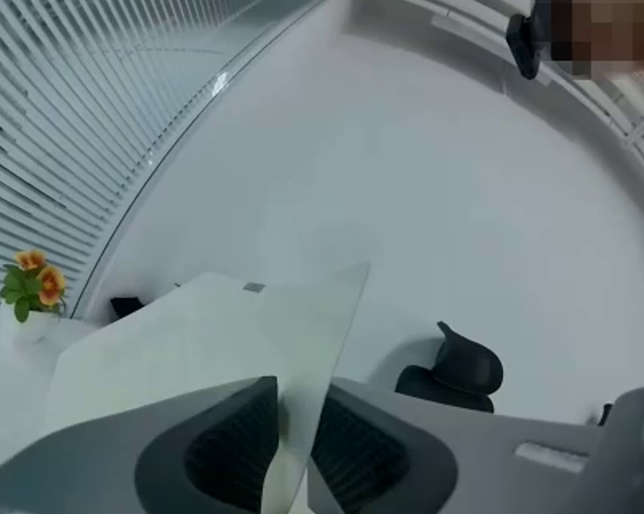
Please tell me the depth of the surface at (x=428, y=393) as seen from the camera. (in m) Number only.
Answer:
0.545
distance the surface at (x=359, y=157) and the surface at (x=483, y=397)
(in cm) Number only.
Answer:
93.9
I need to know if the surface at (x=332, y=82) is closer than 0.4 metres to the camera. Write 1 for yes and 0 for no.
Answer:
0
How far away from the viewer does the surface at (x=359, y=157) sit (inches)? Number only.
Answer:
35.3
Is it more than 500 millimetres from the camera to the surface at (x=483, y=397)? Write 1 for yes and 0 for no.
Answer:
1
